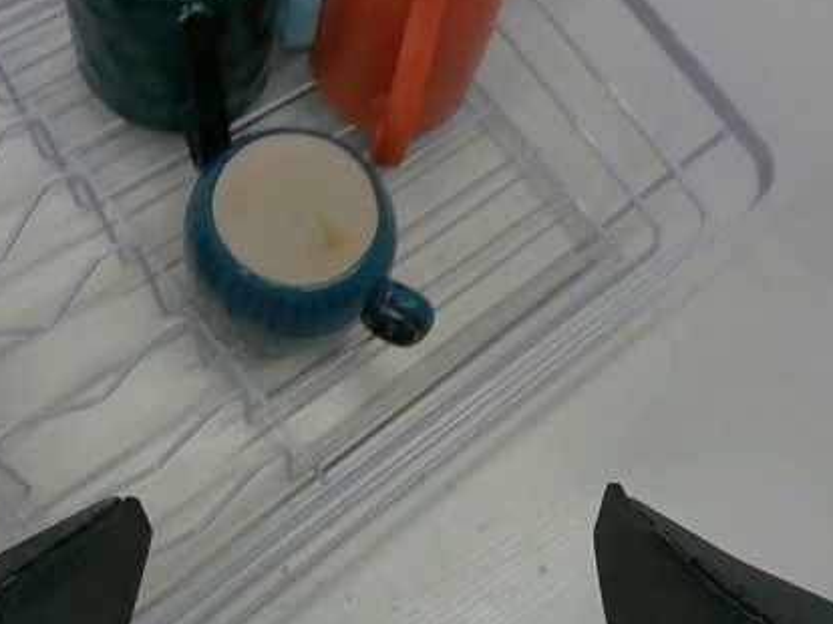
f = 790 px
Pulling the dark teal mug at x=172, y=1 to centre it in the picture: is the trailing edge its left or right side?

left

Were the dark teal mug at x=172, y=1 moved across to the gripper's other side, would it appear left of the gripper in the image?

no

